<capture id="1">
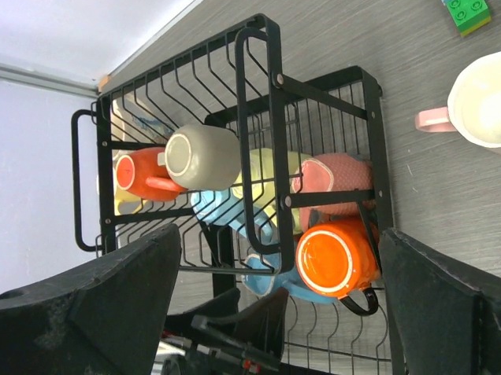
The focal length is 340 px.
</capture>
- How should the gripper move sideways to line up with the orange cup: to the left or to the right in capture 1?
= right
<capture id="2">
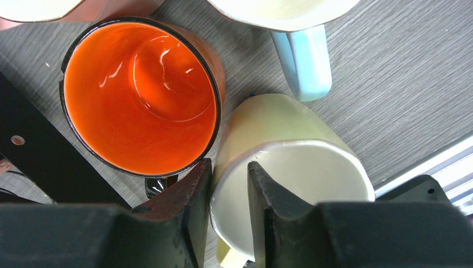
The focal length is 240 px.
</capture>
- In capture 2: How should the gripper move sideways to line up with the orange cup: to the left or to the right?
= left
